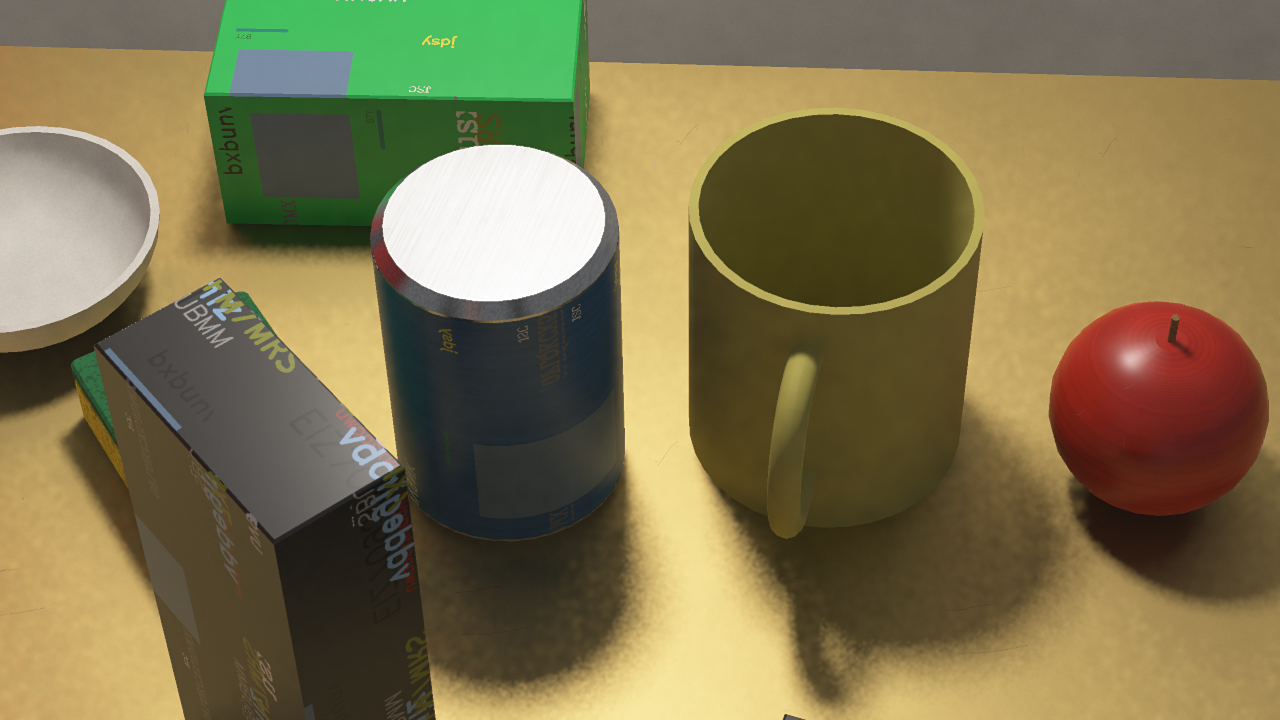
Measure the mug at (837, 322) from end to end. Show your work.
True span ≈ 13.2 cm
Edges: (837, 108), (837, 526)
Apparent span = 526 - 108 = 418 px
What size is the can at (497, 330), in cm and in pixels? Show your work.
True span ≈ 12.6 cm
Edges: (492, 145), (503, 540)
Apparent span = √((503 - 492)² + (540 - 145)²) = 395 px
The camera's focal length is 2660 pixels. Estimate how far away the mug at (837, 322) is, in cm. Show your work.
Depth = focal length · true span / apparent span = 2660 · 13.2 / 418 = 84.0 cm
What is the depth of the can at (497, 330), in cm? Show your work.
Depth = focal length · true span / apparent span = 2660 · 12.6 / 395 = 84.9 cm
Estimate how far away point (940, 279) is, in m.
0.79
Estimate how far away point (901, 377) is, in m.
0.80
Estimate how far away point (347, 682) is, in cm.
68.9
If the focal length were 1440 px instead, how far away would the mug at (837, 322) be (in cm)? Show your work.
Depth = focal length · true span / apparent span = 1440 · 13.2 / 418 = 45.5 cm
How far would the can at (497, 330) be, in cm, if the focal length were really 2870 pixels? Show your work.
Depth = focal length · true span / apparent span = 2870 · 12.6 / 395 = 91.5 cm
